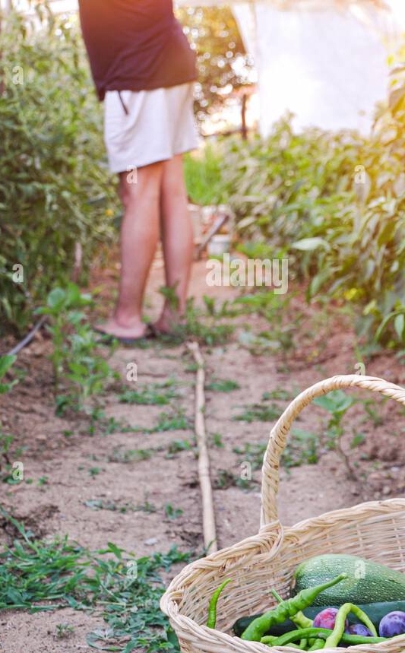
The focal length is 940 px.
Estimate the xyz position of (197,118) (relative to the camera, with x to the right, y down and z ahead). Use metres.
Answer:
(-0.10, -3.80, 17.18)

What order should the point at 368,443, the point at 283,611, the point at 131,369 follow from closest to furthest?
the point at 283,611, the point at 368,443, the point at 131,369

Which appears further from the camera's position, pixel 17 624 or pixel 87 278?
pixel 87 278

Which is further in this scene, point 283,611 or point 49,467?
point 49,467

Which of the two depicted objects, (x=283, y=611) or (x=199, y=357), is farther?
(x=199, y=357)

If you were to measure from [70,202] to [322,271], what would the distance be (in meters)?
1.02

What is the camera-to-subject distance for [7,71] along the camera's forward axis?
11.3 feet

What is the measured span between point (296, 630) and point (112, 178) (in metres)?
4.29

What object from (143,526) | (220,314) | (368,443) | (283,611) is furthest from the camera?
(220,314)

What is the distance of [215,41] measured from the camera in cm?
1653

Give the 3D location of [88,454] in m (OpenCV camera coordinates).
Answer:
(-0.33, 0.37, 2.78)

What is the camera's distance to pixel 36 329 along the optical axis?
12.4ft

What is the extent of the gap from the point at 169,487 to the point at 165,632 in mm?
792

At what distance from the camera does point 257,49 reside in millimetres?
9187

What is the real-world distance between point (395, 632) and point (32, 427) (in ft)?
5.59

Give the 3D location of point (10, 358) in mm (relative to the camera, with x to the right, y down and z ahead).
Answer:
(-480, 79, 2391)

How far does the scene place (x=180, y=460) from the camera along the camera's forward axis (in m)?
2.76

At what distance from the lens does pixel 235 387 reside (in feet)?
11.6

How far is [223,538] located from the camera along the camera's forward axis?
87.7 inches

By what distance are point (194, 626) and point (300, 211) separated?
137 inches

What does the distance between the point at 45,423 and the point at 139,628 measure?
1.26m

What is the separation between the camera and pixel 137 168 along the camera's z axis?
13.0 ft

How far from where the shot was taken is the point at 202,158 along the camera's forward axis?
1144cm
